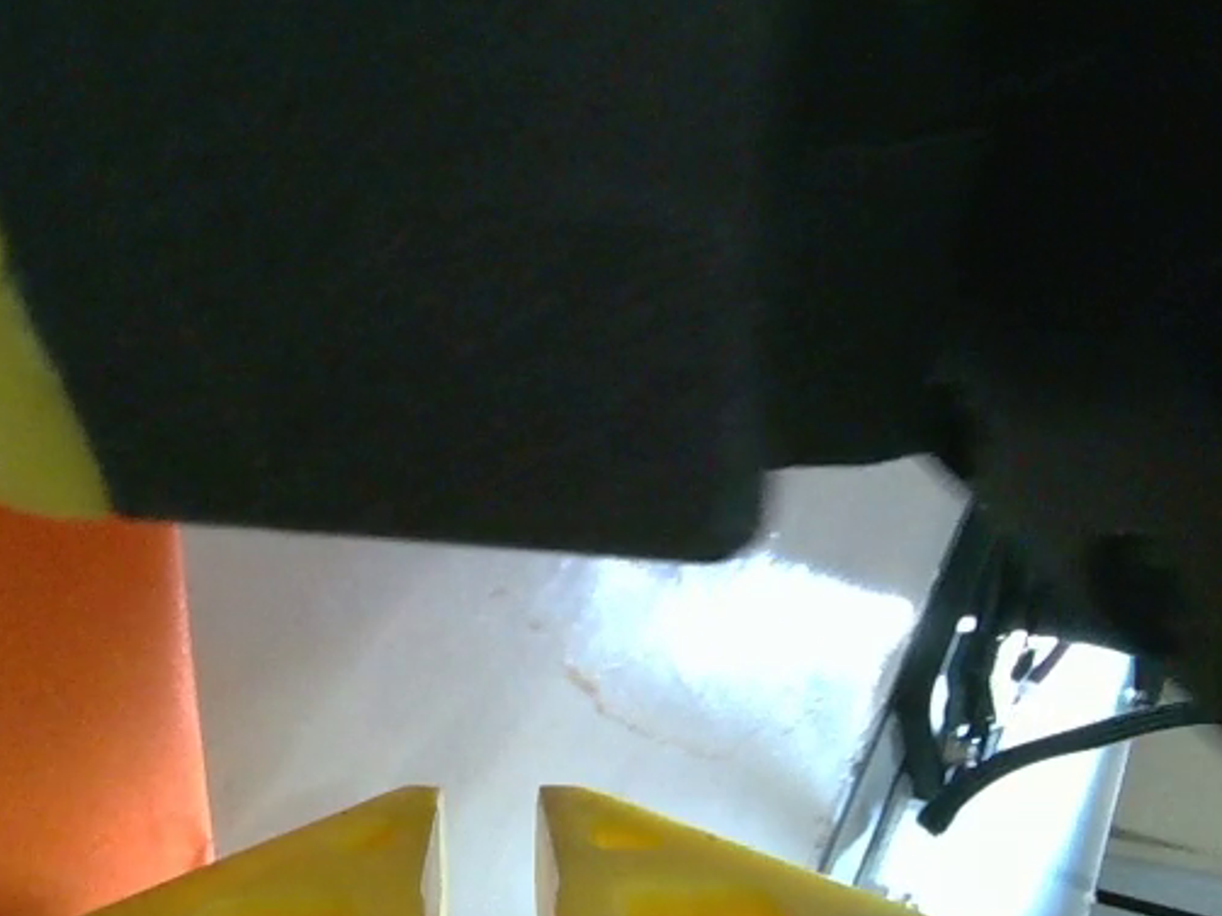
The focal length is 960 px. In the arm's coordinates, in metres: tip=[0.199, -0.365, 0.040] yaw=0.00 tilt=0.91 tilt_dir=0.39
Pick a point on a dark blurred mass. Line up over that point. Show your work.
Dark blurred mass: at (499, 215)
Where the gripper would land: (334, 771)
Gap right in the picture ~ -0.038 m, ignoring height (the point only appears right of the landing spot because of the viewpoint)
Gap up in the picture ~ 0.052 m
Picture right, in the arm's axes = (cos(yaw), sin(yaw)) = (cos(0.00), sin(0.00)) = (1.000, 0.000)
Picture up, in the arm's axes = (-sin(yaw), cos(yaw)) = (0.000, 1.000)
Move = gap right * picture right + gap up * picture up = -0.038 * (1.000, 0.000) + 0.052 * (0.000, 1.000) = (-0.038, 0.052) m
Goal = tip + move = (0.199, -0.365) + (-0.038, 0.052) = (0.161, -0.313) m
Length of the move = sqrt((-0.038)**2 + 0.052**2) = 0.064 m
Lined up to begin with (within 0.02 m)? 0.064 >= 0.02, so no
